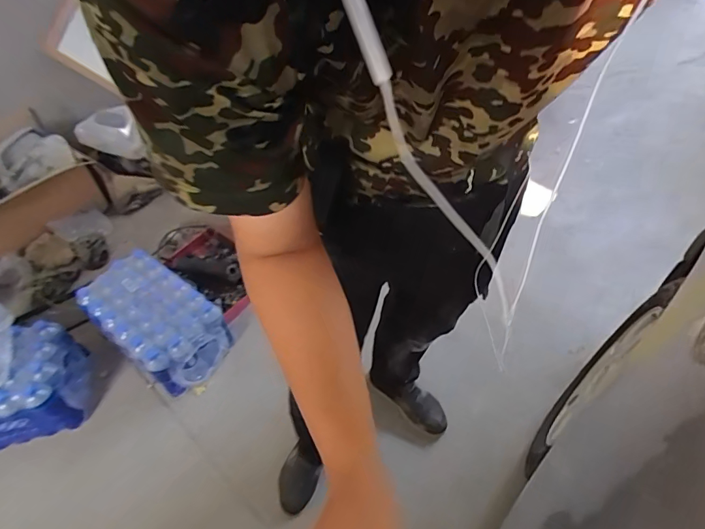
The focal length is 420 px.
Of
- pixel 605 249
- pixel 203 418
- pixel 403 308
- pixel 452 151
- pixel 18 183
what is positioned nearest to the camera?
pixel 452 151

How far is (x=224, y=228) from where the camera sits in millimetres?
1543

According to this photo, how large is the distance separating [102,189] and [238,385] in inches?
38.73

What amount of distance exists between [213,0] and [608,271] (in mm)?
1700

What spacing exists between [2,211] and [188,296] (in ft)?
2.339

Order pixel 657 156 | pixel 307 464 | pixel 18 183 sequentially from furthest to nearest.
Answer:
pixel 657 156 → pixel 18 183 → pixel 307 464

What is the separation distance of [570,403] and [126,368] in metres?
1.266

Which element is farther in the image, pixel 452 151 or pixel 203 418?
pixel 203 418

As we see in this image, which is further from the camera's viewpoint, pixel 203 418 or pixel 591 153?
pixel 591 153

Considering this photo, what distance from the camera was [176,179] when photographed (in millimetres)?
329

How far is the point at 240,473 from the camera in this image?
3.721 feet

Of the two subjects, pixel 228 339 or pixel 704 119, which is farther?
pixel 704 119

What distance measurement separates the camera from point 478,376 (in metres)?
1.293

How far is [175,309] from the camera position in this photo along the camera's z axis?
115.7 centimetres

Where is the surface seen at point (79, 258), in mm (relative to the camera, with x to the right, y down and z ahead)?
(-960, -22, 1464)

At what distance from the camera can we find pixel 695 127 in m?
1.888

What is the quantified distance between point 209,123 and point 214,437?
3.617 ft

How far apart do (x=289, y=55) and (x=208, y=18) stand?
53mm

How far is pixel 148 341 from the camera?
106.1cm

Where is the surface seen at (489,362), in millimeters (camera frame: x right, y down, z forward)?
(437, 312, 1327)

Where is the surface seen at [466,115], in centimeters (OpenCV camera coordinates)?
(11.0, -14.4, 40.0)

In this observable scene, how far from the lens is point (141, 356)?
1.064 m

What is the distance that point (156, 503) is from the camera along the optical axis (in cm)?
105.1
